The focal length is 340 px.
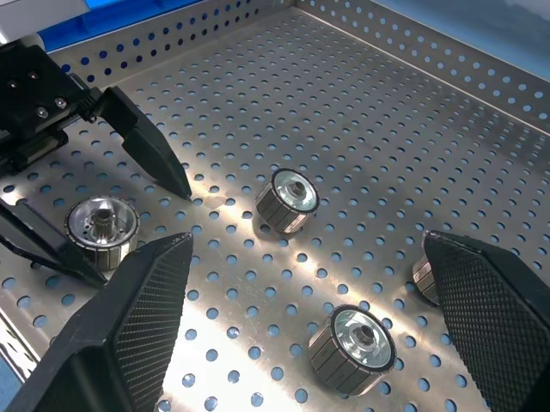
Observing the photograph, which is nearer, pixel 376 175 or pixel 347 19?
pixel 376 175

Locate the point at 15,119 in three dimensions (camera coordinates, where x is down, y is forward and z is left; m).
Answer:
(-0.040, 0.164, 0.122)

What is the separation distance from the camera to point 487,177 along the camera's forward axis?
31.6 cm

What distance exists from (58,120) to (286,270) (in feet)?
0.529

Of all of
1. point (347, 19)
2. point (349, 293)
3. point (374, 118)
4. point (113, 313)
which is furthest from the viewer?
point (347, 19)

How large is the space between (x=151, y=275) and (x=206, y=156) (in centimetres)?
21.1

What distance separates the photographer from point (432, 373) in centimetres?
19.8

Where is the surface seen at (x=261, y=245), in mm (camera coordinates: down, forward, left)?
(29, 232, 4)

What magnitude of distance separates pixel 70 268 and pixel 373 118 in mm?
295

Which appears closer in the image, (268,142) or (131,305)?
(131,305)

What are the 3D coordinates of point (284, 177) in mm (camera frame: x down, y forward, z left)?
(-17, 235, -12)

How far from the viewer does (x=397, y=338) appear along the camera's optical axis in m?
0.207

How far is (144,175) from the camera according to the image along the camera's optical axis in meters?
0.250

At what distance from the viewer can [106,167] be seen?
249 mm

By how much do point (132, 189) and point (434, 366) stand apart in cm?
22.7

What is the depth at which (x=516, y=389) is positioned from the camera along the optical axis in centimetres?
6.4

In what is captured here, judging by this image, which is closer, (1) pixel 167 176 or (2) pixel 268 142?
(1) pixel 167 176

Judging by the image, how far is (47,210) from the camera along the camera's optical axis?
0.716 feet

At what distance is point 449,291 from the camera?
0.089 m

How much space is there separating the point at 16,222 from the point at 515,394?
192mm

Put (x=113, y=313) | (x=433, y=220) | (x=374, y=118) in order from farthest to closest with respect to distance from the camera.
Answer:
(x=374, y=118) → (x=433, y=220) → (x=113, y=313)

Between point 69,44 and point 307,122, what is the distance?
210mm

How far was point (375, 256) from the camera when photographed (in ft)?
0.792
